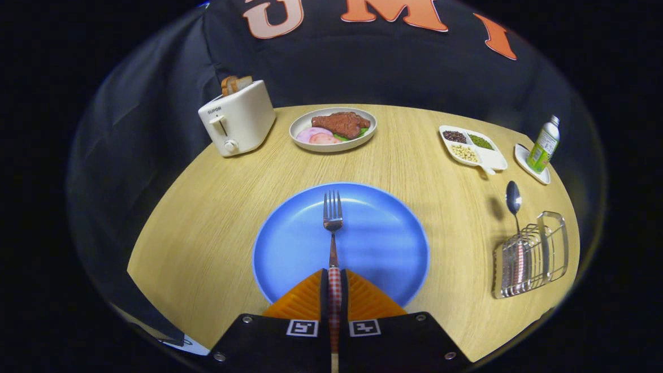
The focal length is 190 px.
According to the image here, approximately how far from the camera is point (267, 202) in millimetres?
285

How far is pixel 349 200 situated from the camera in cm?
25.6

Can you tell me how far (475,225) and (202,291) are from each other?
15.69 inches

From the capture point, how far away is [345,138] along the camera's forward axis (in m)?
0.383

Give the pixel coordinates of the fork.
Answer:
[332,223]

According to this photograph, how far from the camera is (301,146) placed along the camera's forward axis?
359mm

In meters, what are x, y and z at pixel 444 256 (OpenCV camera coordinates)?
(0.140, 0.098, 0.182)

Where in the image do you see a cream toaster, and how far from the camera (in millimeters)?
[238, 117], 320 millimeters

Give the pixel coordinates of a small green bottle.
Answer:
(544, 145)

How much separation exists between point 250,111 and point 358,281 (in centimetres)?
39.6

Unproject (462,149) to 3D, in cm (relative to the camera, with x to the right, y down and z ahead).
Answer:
(26.6, -9.1, 30.3)

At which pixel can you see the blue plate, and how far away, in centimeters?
(290,239), 22.1 centimeters

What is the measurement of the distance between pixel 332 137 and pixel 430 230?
280 millimetres

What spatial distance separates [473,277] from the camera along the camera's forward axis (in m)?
0.150

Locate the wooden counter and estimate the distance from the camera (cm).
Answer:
(205, 223), 25.6 cm

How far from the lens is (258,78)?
640mm

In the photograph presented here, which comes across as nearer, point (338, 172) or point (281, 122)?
point (338, 172)

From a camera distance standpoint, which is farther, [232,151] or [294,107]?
[294,107]

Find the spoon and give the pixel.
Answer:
(514, 206)

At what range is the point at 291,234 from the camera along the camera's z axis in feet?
0.745

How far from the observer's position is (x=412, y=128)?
0.405 m

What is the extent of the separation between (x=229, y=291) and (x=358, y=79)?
2.416 ft

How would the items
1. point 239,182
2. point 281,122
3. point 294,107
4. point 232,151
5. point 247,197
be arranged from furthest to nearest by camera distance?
point 294,107, point 281,122, point 232,151, point 239,182, point 247,197
